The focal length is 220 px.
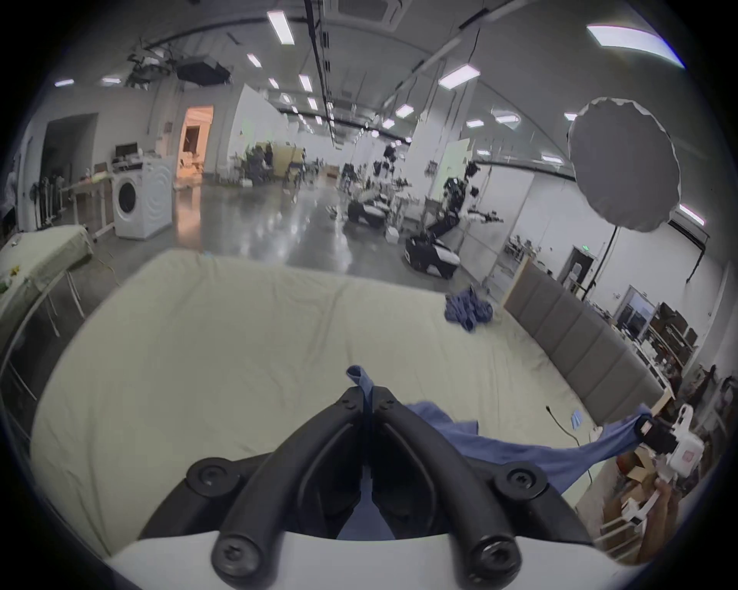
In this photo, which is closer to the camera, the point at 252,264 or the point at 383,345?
the point at 383,345

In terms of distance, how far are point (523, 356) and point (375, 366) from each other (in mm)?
764

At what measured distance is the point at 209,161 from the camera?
459.1 cm

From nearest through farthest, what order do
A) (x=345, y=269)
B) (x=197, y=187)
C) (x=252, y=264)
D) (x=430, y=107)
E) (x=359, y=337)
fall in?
1. (x=359, y=337)
2. (x=252, y=264)
3. (x=345, y=269)
4. (x=197, y=187)
5. (x=430, y=107)

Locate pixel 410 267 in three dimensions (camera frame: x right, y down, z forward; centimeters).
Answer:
(54.6, -37.1, 280.3)

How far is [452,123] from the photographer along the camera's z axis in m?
4.56

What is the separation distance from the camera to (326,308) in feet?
2.48

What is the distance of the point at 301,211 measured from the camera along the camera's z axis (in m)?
3.82

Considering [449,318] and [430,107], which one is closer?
[449,318]

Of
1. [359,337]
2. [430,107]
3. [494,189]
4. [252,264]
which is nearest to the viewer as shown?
[359,337]

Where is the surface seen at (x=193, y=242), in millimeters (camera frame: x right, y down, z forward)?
(-1841, -563, 1758)

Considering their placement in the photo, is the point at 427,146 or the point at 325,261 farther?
the point at 427,146

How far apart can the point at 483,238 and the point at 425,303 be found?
8.485ft

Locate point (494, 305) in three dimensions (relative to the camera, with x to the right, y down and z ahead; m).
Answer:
(0.818, 0.066, 1.267)

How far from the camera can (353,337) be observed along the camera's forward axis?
674 millimetres

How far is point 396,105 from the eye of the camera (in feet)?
18.58

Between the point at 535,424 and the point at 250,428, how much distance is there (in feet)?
2.73

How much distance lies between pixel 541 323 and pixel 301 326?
1.23 m

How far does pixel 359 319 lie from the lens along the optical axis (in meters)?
0.77

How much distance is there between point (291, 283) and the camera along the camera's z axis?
0.83 m

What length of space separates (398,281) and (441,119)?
5.51 m

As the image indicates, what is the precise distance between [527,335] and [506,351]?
0.35 meters

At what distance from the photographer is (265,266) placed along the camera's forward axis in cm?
87.9
